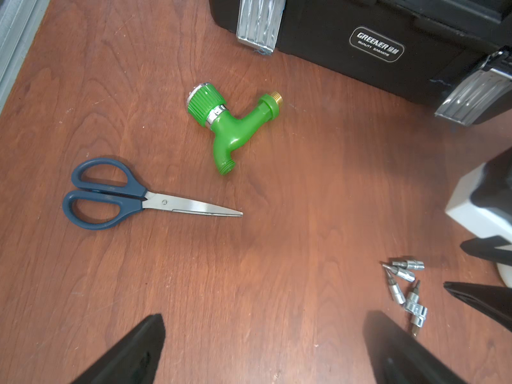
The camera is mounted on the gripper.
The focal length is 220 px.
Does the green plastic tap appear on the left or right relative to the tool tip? left
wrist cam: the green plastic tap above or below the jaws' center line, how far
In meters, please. up: 0.051 meters
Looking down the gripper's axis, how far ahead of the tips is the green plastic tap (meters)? about 0.171 meters
